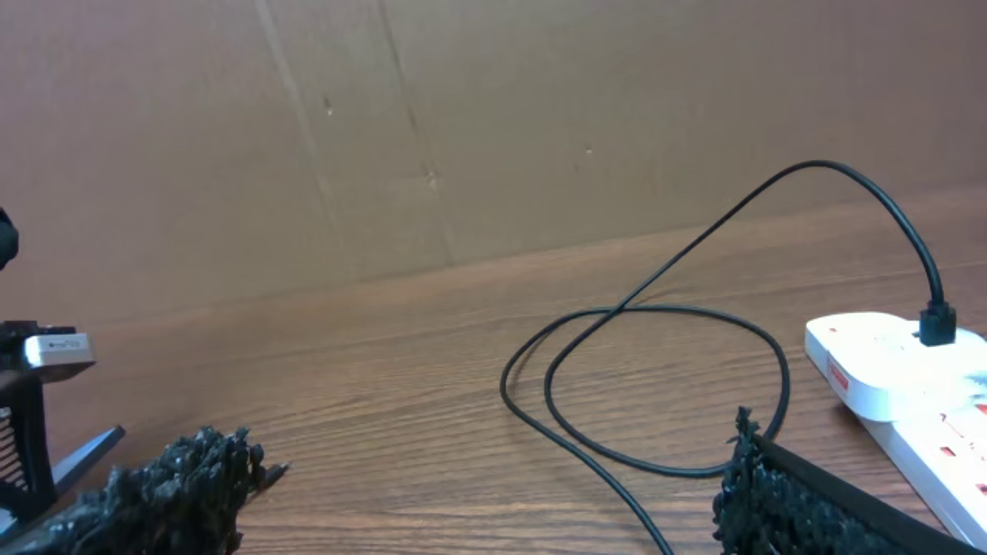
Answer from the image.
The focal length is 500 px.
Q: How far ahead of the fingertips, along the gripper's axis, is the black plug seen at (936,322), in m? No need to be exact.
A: 0.15 metres
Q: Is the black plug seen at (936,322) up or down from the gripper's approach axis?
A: down
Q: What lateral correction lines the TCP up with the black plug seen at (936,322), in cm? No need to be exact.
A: right by 23 centimetres
